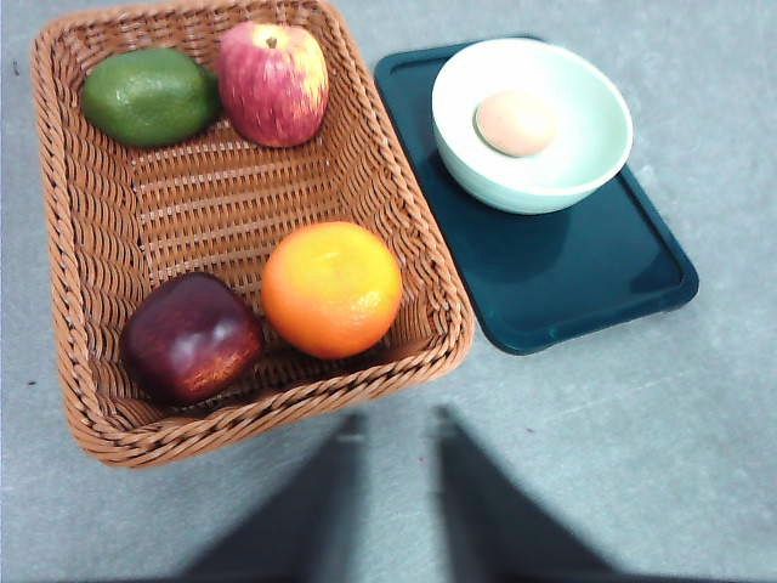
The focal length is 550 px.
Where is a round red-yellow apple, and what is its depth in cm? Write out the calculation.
Location: (273, 81)
Opposite edges: (266, 145), (278, 25)
Apparent size = √((278 - 266)² + (145 - 25)²) = 121 px
True size ≈ 7.4 cm
Distance = focal length · true size / apparent size = 550 · 7.4 / 121 = 33.6 cm
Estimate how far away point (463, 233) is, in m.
0.39
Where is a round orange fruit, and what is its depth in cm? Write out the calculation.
Location: (330, 278)
Opposite edges: (261, 290), (401, 290)
Apparent size = 401 - 261 = 140 px
True size ≈ 7.3 cm
Distance = focal length · true size / apparent size = 550 · 7.3 / 140 = 28.7 cm
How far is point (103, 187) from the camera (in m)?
0.33
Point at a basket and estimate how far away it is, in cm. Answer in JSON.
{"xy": [139, 218], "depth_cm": 34.8}
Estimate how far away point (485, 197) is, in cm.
37.0
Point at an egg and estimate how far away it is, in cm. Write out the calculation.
Location: (516, 122)
Opposite edges: (475, 123), (556, 123)
Apparent size = 556 - 475 = 81 px
True size ≈ 6.3 cm
Distance = focal length · true size / apparent size = 550 · 6.3 / 81 = 42.8 cm
